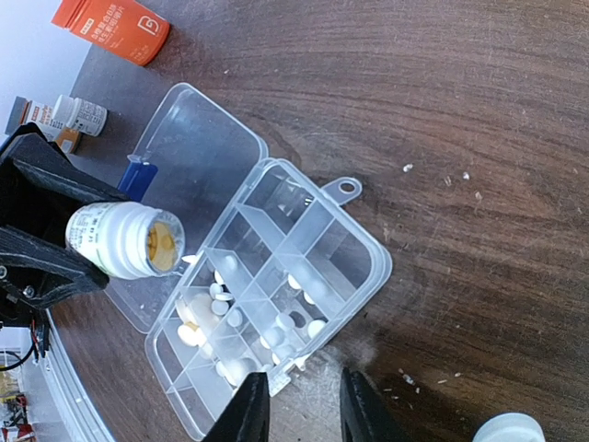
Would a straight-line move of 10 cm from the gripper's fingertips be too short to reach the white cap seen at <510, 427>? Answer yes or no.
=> No.
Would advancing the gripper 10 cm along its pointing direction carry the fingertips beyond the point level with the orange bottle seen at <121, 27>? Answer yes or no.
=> No.
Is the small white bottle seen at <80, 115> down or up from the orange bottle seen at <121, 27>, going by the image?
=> Down.
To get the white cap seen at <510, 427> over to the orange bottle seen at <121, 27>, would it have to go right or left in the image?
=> Left.
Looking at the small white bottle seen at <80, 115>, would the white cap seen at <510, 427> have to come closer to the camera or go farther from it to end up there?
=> Farther.
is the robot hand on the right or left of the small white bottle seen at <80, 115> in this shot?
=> Right.
